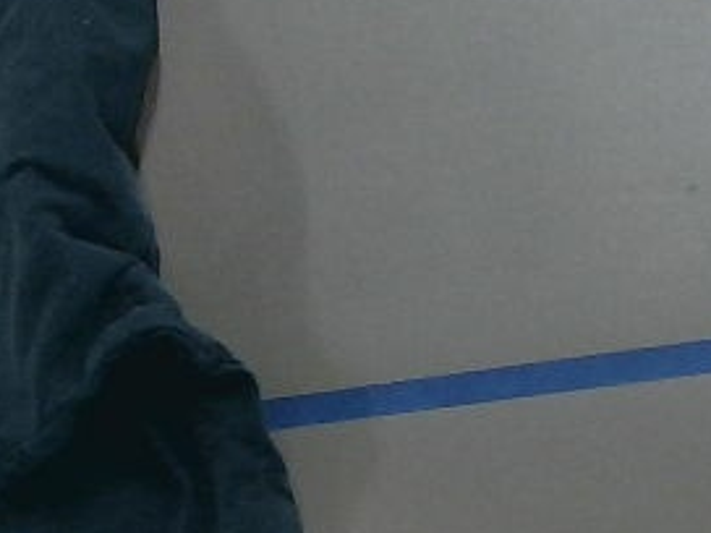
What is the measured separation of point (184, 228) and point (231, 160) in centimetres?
2.7

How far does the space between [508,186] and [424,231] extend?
0.096 feet

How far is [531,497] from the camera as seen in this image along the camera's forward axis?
343 mm

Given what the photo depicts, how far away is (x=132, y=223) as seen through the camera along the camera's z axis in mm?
386

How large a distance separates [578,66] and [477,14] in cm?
3.9

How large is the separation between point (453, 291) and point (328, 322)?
41mm

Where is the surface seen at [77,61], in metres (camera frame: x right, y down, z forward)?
(-0.087, -0.064, 0.398)

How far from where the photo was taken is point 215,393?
1.188 ft

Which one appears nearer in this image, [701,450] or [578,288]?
[701,450]

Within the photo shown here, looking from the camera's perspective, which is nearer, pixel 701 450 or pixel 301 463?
pixel 701 450

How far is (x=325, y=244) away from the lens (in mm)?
386

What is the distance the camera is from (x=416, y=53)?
396mm

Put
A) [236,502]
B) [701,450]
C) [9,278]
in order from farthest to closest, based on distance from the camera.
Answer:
[9,278] → [236,502] → [701,450]

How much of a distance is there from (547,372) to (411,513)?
58mm

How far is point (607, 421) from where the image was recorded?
1.124 feet

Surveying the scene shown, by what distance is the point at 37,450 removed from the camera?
0.366 m

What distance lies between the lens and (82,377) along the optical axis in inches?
14.23

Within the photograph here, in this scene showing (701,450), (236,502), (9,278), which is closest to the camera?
(701,450)

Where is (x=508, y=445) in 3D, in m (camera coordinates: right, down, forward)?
(0.045, 0.052, 0.349)

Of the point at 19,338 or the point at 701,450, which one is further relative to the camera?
the point at 19,338

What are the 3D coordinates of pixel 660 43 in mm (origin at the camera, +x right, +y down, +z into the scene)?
(95, -70, 372)

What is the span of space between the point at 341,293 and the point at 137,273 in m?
0.061

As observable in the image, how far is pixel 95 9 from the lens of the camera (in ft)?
1.344
